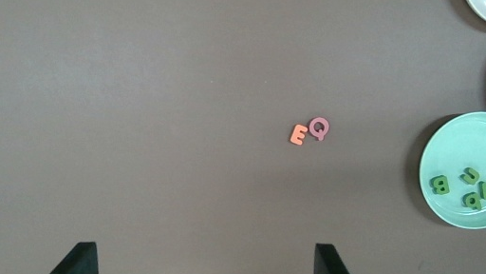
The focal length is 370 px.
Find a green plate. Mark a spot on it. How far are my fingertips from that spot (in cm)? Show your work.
Where the fingertips would meet: at (205, 264), depth ≈ 16.4 cm
Green plate: at (454, 207), depth ≈ 63.6 cm
Ahead = object depth - fingertip depth = 63.6 - 16.4 = 47.2 cm
Right of the fingertips ≈ 40.3 cm
Down from the fingertips ≈ 8.2 cm
Total distance = sqrt(ahead^2 + right^2 + down^2) = sqrt(47.2^2 + 40.3^2 + 8.2^2) = 62.6 cm
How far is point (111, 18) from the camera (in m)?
0.603
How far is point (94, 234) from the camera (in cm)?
63.1
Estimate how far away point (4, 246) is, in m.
0.629
